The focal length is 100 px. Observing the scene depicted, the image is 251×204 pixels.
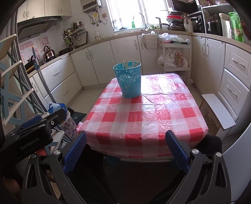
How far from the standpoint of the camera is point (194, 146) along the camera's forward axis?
271mm

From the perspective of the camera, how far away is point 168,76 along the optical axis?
1.948 ft

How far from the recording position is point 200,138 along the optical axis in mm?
249

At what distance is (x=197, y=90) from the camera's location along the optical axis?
39.81 inches

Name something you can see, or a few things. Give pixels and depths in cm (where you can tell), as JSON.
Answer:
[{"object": "small table", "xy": [157, 113], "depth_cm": 37.2}, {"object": "white stool", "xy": [218, 110]}]

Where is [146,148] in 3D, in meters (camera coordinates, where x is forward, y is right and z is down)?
(0.303, 0.071, 0.149)

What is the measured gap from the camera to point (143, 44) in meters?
1.052

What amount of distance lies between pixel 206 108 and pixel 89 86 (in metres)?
1.762

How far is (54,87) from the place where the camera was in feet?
3.422

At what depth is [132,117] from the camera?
0.378 m

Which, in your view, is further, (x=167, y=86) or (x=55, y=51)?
(x=55, y=51)

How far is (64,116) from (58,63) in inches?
56.49

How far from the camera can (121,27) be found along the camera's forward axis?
1.367 m

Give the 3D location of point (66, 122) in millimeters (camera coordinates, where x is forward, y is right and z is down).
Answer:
(726, -531, 155)

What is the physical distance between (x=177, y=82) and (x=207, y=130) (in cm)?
35.9

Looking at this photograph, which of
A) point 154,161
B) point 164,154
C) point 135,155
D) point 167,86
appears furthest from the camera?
point 154,161

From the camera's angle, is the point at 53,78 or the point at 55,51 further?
the point at 55,51

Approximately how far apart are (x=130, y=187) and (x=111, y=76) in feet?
4.682
